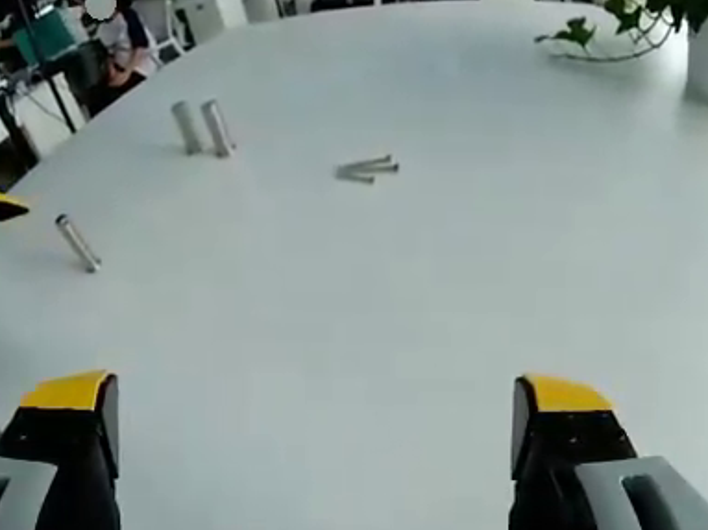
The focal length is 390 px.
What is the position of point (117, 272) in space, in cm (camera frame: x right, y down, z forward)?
(-20.9, 1.2, 30.8)

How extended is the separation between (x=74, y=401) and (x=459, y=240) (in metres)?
0.25

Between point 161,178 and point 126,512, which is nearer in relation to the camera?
point 126,512

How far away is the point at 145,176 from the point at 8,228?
0.817 ft

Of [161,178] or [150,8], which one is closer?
[161,178]

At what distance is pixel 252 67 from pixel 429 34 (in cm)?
35.1

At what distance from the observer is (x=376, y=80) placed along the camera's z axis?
0.51 m

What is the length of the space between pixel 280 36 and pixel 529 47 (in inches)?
23.69

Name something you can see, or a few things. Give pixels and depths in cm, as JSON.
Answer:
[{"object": "cotter pins", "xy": [365, 168], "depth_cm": 35.8}]

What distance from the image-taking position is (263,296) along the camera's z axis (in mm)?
269

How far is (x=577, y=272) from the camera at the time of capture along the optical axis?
239 mm

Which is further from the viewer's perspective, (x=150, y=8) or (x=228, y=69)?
(x=150, y=8)

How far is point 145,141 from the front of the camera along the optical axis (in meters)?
0.51

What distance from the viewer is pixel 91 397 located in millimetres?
111

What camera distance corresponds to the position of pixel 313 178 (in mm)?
363

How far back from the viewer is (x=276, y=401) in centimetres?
21.2

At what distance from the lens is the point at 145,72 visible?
6.685 ft

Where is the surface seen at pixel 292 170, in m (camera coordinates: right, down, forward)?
(-0.059, -0.092, 0.377)
